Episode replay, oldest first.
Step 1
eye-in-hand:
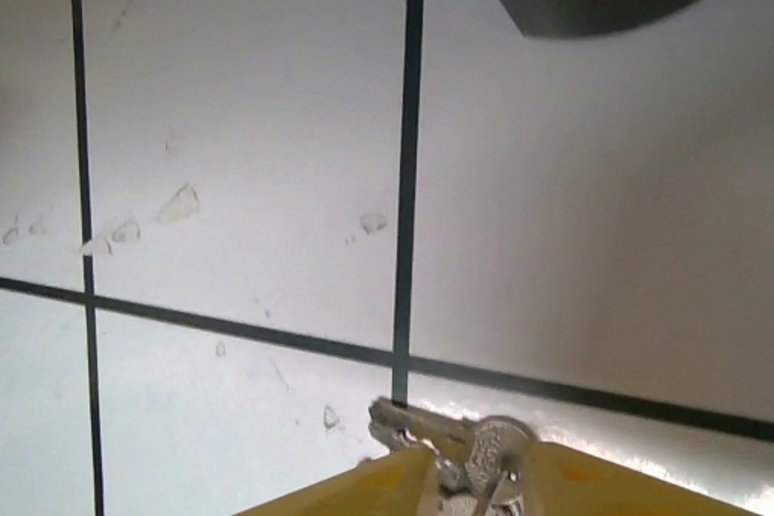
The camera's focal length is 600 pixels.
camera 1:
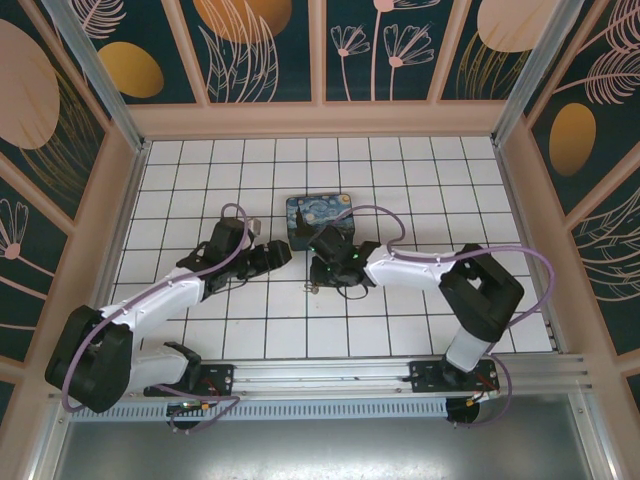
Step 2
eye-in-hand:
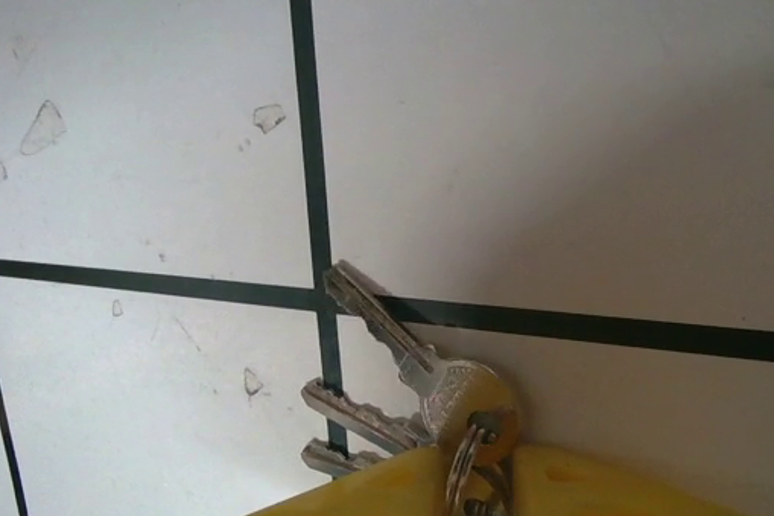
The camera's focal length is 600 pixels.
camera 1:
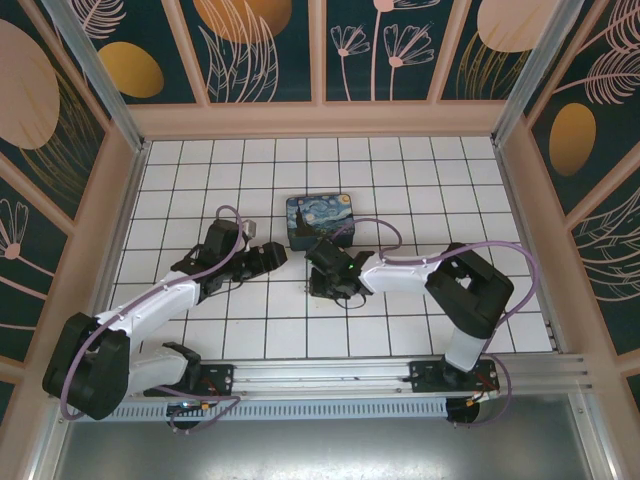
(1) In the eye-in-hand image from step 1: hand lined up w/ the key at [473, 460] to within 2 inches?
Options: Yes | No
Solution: Yes
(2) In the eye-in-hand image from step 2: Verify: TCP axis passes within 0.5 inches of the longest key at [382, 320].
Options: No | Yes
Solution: No
